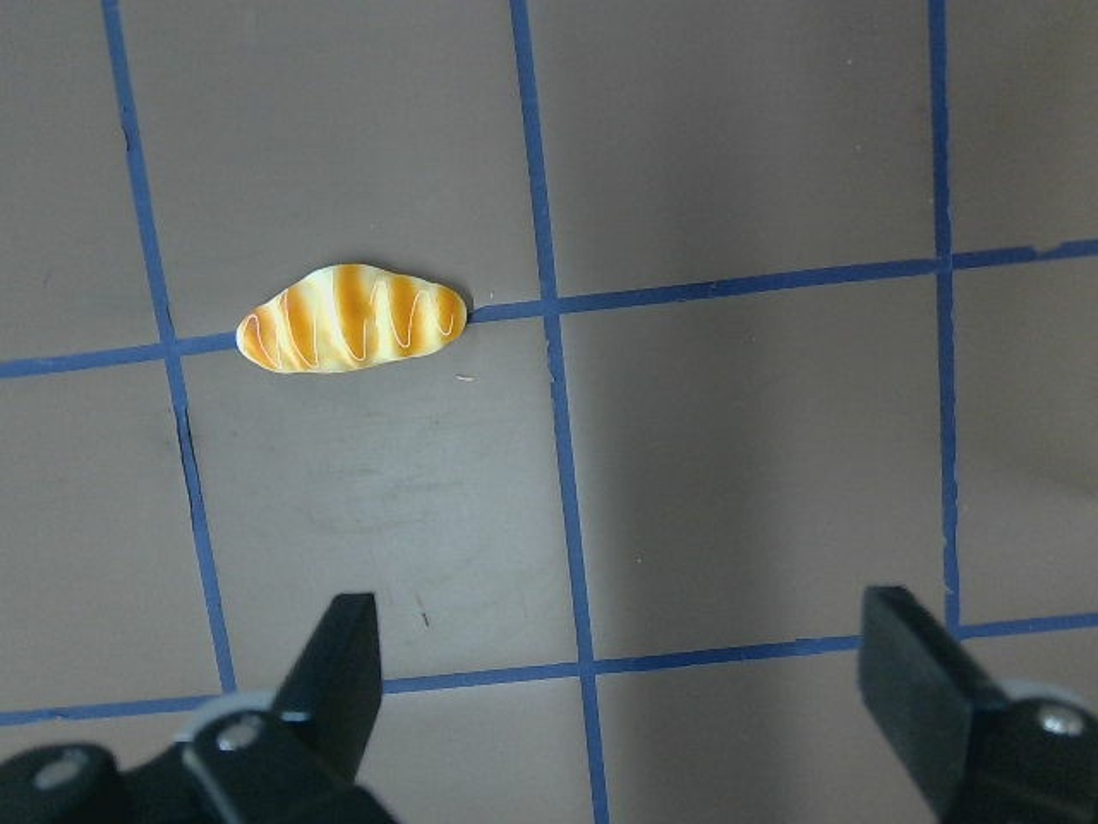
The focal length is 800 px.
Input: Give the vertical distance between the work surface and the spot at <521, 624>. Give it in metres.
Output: 0.000 m.
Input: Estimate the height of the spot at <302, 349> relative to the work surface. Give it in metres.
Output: 0.032 m.
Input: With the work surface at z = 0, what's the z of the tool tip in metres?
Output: 0.349 m.
